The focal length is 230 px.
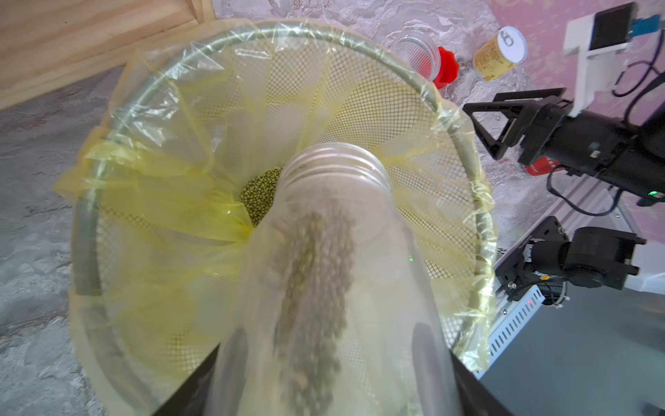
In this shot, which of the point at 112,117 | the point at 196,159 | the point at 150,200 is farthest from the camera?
the point at 196,159

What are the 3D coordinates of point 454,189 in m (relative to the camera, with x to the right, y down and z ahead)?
(0.091, -0.010, 0.170)

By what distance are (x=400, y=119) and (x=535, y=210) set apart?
0.530 metres

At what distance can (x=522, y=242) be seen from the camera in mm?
496

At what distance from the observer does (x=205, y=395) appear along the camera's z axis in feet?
0.211

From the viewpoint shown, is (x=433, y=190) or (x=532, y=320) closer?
(x=433, y=190)

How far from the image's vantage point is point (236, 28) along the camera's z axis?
0.425 feet

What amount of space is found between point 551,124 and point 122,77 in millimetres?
372

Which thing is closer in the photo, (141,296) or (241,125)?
(141,296)

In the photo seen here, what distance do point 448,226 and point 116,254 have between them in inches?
8.15

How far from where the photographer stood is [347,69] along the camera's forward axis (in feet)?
0.542

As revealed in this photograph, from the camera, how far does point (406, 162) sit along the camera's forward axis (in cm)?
19.5

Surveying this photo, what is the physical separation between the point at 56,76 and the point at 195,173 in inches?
4.29

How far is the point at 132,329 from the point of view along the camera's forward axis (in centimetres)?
11.4

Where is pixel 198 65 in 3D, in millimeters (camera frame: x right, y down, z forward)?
(-72, -71, 127)

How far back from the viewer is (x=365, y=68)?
0.533 feet

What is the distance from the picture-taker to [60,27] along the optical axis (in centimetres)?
16.1

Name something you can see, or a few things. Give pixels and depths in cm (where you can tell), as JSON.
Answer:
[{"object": "lined bin", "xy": [86, 252], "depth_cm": 10.6}, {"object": "tilted jar", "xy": [335, 230]}]
